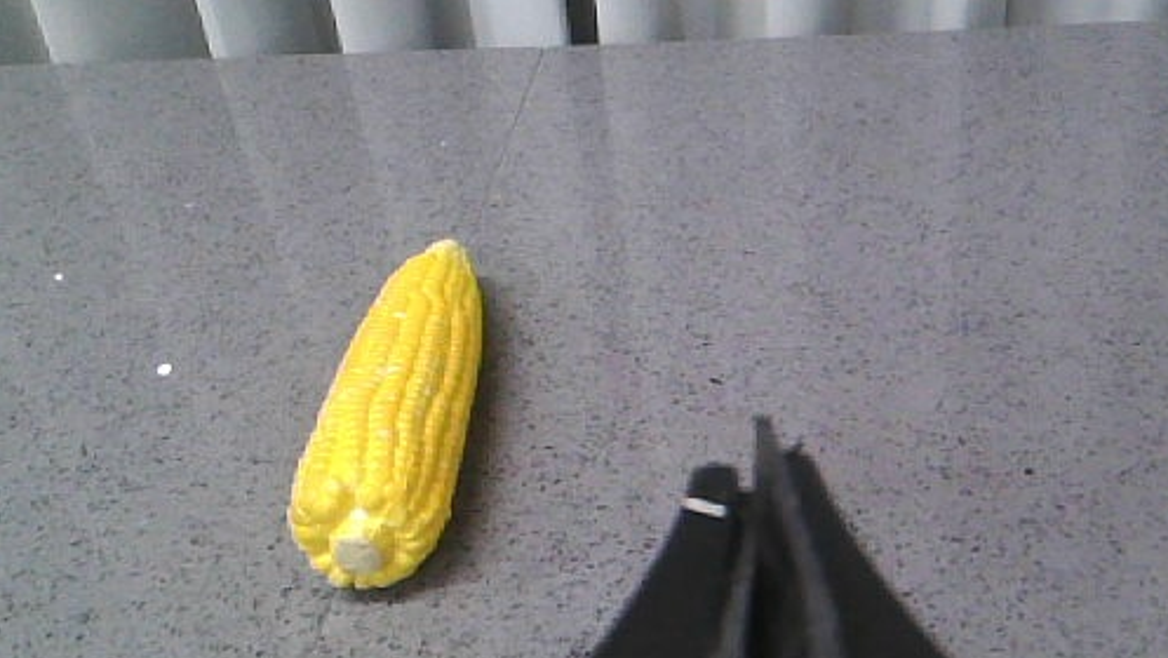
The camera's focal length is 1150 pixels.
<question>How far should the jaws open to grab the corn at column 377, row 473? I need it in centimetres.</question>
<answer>Close to 4.7 centimetres.</answer>
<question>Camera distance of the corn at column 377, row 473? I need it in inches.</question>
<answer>It's roughly 14.3 inches from the lens.</answer>
